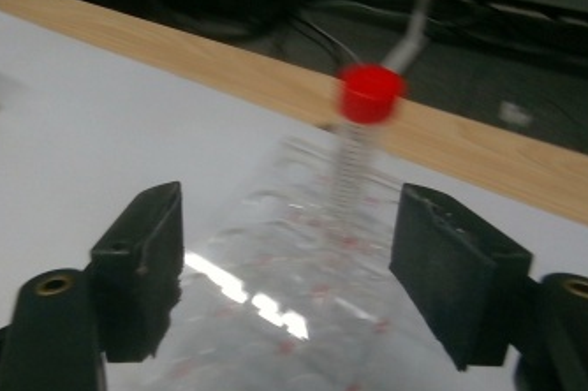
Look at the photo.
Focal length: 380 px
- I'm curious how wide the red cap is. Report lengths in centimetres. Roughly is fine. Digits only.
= 2
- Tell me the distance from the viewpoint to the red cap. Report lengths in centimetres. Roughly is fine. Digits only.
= 12
